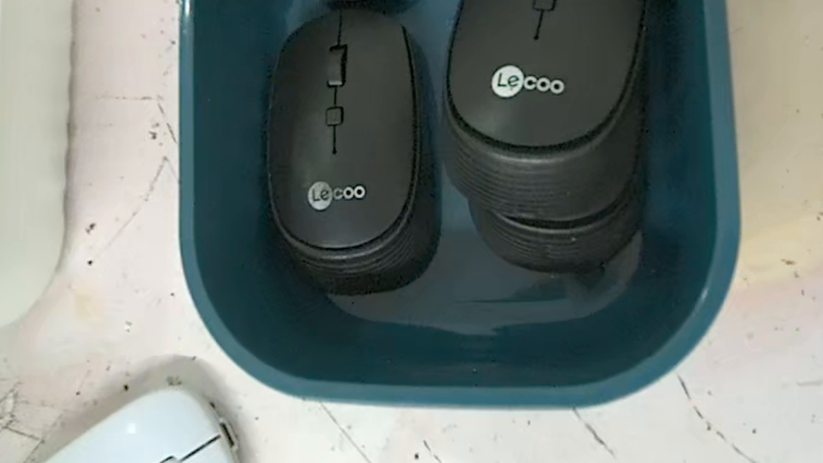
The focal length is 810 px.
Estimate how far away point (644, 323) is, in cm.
25.0
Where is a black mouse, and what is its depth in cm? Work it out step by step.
Pixel: (349, 149)
Endpoints: (334, 12), (361, 292)
Size in the image = √((361 - 334)² + (292 - 12)²) = 281 px
Real size ≈ 9.6 cm
Distance = focal length · real size / size in the image = 810 · 9.6 / 281 = 27.7 cm
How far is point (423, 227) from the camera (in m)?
0.285
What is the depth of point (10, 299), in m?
0.317
